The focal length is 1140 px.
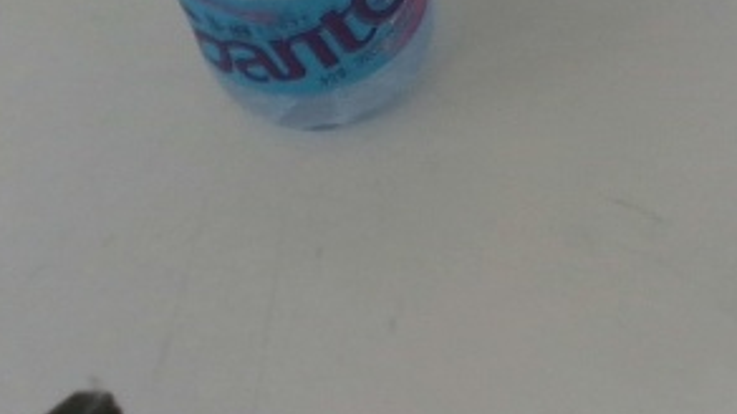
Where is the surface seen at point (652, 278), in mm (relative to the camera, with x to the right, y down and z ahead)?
(74, 19, 295)

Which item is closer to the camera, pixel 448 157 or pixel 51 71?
pixel 448 157

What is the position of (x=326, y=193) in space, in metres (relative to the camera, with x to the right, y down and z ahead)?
(-0.012, -0.004, 0.320)

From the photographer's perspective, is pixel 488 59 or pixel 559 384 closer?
pixel 559 384

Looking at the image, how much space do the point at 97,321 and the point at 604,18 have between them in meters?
0.17

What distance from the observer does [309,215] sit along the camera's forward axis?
31.7 cm

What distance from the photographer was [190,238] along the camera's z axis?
12.47 inches

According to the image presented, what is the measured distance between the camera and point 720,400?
27.6 centimetres

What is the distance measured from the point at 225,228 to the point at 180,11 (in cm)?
8.1

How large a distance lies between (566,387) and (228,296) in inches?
3.63

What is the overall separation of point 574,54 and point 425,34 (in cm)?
4.9

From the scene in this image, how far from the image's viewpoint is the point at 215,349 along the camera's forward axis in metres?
0.30

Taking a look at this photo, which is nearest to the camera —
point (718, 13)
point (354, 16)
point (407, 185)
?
point (354, 16)

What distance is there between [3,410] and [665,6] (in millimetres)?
219

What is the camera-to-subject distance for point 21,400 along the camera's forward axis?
298 millimetres

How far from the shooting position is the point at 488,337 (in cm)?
29.2

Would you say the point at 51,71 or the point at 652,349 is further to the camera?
the point at 51,71

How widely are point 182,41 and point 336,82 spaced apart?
7.7cm

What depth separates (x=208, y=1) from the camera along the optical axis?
10.76 inches

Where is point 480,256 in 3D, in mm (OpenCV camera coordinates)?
(30, 13, 304)

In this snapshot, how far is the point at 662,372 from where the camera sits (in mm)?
282

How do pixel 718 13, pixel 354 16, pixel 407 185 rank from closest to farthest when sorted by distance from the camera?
pixel 354 16
pixel 407 185
pixel 718 13

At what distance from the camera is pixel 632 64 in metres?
0.33
